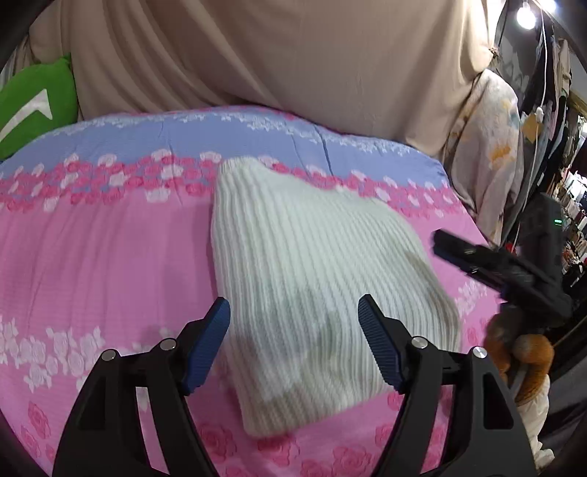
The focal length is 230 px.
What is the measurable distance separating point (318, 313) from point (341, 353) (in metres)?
0.03

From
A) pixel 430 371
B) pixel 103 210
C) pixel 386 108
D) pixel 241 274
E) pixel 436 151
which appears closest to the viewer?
pixel 430 371

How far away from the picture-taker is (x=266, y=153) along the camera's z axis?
1.287 ft

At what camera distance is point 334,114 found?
548mm

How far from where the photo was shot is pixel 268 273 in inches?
6.54

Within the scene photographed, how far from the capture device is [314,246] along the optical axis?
0.621 ft

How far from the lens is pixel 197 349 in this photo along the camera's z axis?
73mm

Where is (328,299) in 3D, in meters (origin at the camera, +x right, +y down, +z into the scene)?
(0.028, 0.045, 0.163)

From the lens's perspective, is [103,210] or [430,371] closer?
[430,371]

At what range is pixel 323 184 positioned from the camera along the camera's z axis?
0.39 metres

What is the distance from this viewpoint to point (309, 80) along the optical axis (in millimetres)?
453

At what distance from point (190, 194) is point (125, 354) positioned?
20.8 centimetres

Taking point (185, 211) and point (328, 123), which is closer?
point (185, 211)

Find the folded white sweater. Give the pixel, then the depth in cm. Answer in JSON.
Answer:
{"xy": [312, 286], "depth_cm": 16.7}

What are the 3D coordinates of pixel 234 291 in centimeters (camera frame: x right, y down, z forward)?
(-4.3, 4.0, 16.3)

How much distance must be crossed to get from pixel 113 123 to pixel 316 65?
0.47 m

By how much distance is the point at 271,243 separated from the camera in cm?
18.0

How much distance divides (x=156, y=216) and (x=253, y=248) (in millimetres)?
144

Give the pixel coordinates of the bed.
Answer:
(92,257)
